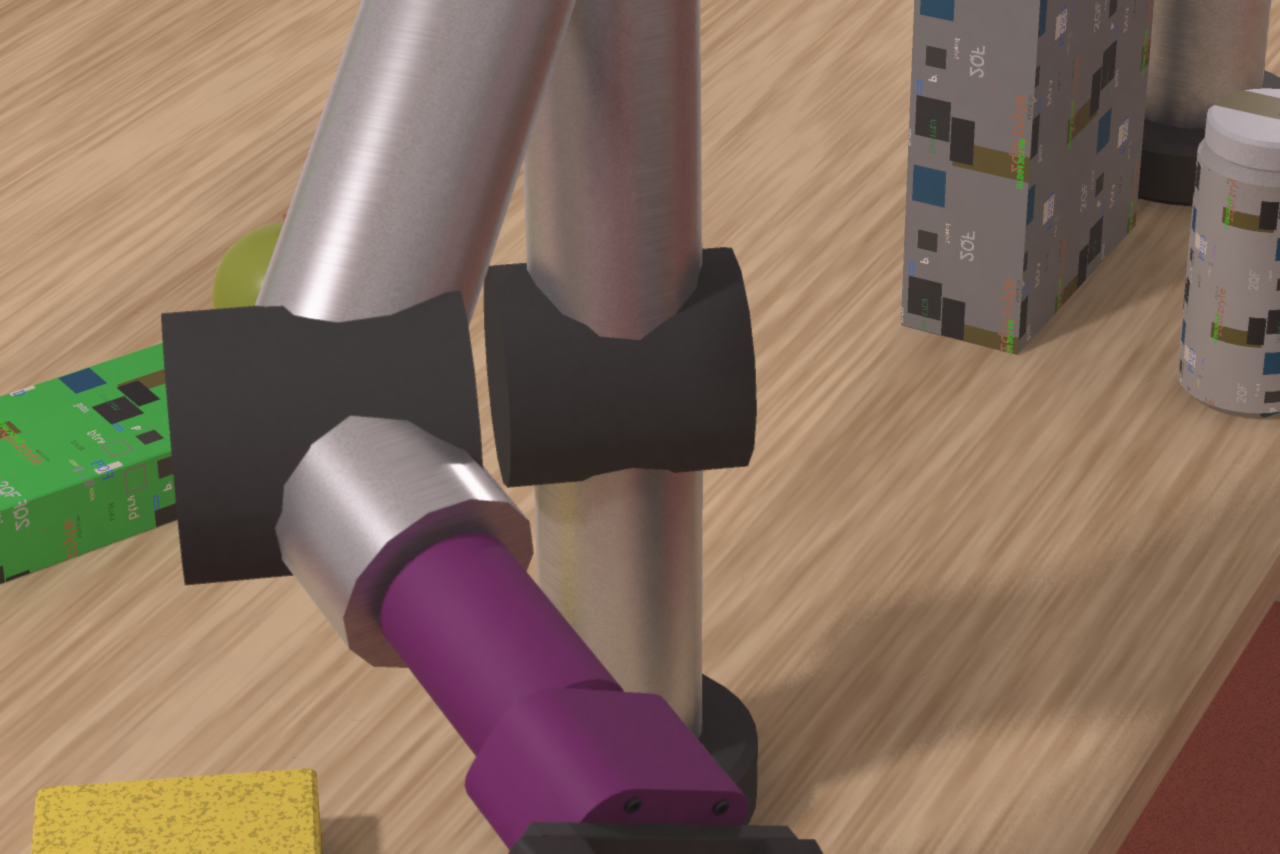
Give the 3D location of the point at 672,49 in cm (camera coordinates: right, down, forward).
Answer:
(1.1, -12.7, 105.7)

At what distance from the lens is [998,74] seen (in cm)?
147.4

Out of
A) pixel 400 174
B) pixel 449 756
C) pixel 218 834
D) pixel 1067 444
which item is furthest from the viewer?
pixel 1067 444

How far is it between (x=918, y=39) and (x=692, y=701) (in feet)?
1.39

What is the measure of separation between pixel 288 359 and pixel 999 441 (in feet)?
2.08

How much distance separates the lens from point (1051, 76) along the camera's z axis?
4.869 feet

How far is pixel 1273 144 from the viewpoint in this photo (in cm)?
141.4

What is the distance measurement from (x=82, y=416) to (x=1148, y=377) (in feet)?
1.67

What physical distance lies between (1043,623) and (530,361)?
1.127ft

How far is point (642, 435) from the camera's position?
1107mm

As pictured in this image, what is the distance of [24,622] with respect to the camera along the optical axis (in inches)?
53.06

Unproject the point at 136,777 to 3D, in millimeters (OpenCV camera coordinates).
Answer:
(-201, 140, 1253)

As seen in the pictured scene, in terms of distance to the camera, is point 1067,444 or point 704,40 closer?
point 1067,444

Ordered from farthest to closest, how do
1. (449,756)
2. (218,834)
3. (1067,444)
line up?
(1067,444) > (449,756) > (218,834)

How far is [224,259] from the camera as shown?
151.0 cm

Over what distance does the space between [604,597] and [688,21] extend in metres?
0.22

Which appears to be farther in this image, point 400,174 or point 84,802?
point 84,802

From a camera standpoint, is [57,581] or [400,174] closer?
[400,174]

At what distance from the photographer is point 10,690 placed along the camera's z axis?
1305mm

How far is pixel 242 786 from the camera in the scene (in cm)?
119.0

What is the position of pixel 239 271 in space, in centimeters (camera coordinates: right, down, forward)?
(-19.1, -7.4, 149.5)

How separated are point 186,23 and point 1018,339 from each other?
61.8 centimetres

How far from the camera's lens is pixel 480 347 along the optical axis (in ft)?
5.09
